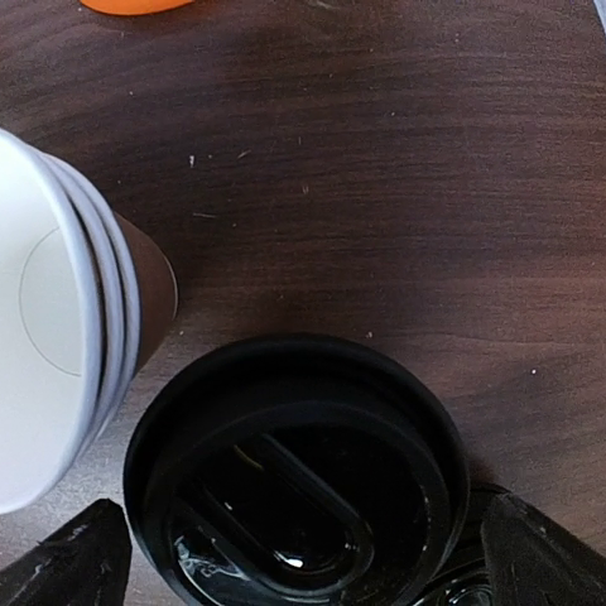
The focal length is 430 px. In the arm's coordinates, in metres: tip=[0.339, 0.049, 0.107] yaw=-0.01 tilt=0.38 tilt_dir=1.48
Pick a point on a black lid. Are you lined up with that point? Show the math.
Black lid: pixel (298, 472)
Where the gripper would land: (306, 529)
Error right in the picture ≈ -0.002 m
Error up in the picture ≈ 0.020 m
Picture right, in the arm's axes = (cos(yaw), sin(yaw)) = (cos(-0.01), sin(-0.01)) = (1.000, -0.010)
Picture up, in the arm's axes = (-sin(yaw), cos(yaw)) = (0.010, 1.000)
Move = error right · picture right + error up · picture up = -0.002 · (1.000, -0.010) + 0.020 · (0.010, 1.000) = (-0.002, 0.020) m
Target = tip + move = (0.339, 0.049) + (-0.002, 0.020) = (0.337, 0.069) m
Length of the move = √((-0.002)² + 0.020²) = 0.02010 m
Lined up (within 0.02 m)? 0.02010 ≥ 0.02, so no
